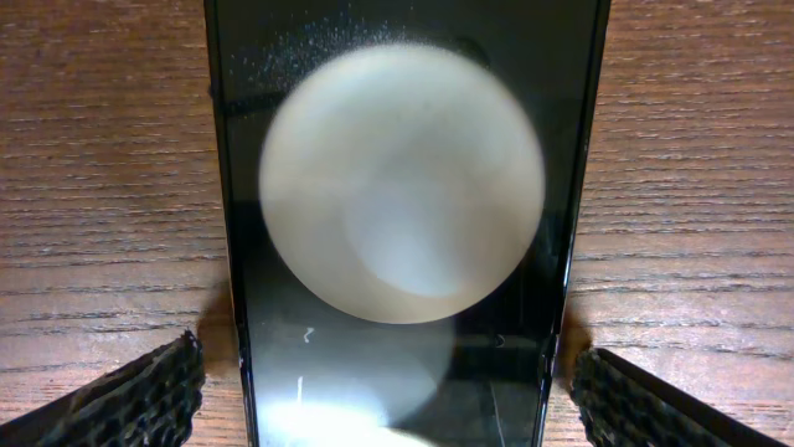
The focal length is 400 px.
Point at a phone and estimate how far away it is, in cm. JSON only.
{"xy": [444, 379], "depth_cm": 9.8}
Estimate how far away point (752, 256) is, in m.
0.090
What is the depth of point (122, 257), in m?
0.093
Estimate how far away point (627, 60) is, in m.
0.081
